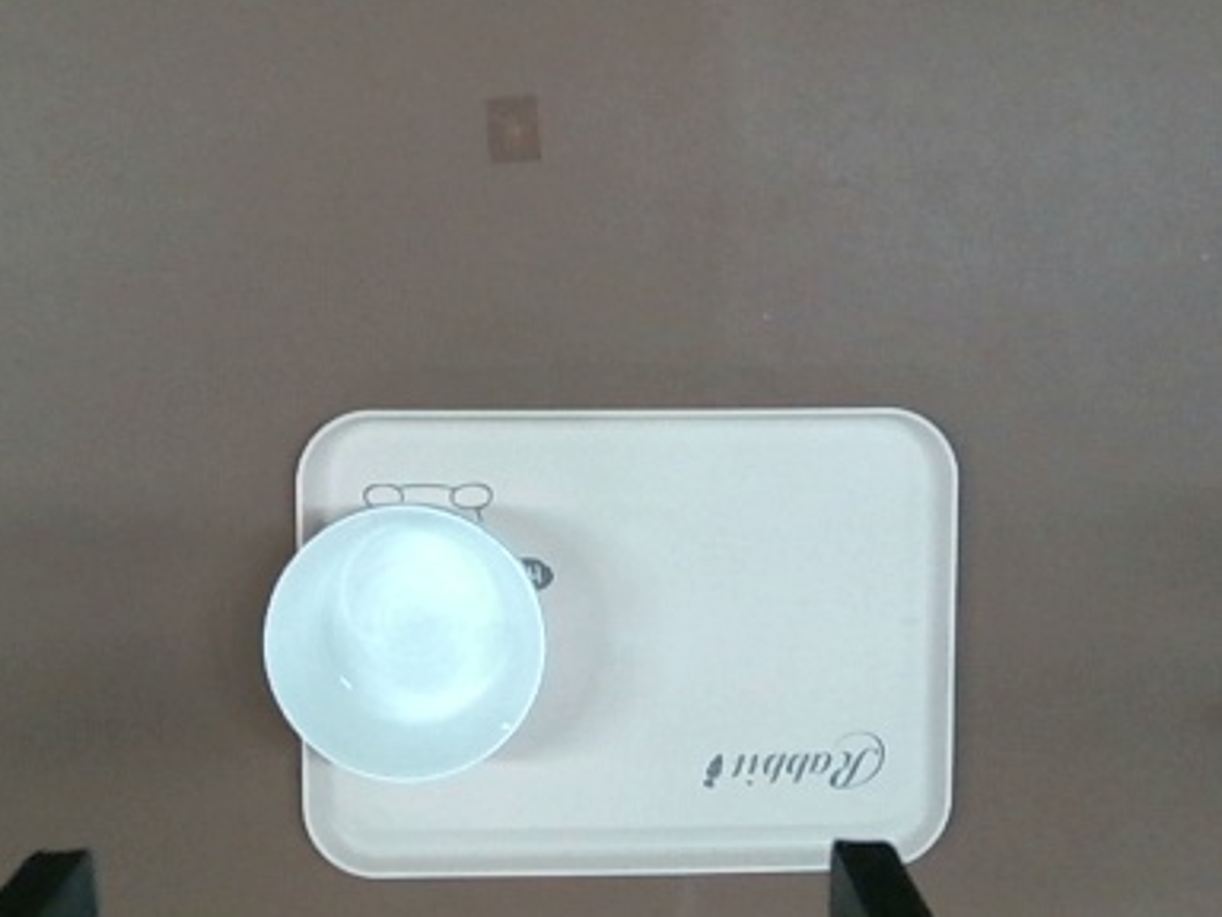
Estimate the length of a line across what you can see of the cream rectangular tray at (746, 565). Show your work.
Actual size ~ 21.9 cm
Edge pixels: (626, 412), (626, 870)
Size in the image = 870 - 412 = 458 px
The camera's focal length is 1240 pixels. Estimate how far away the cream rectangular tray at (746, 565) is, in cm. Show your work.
Depth = focal length * actual size / size in the image = 1240 * 21.9 / 458 = 59.3 cm
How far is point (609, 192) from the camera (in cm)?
56.9
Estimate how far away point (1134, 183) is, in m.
0.574
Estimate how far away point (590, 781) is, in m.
0.585
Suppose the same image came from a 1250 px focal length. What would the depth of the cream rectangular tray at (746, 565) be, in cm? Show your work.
Depth = focal length * actual size / size in the image = 1250 * 21.9 / 458 = 59.8 cm
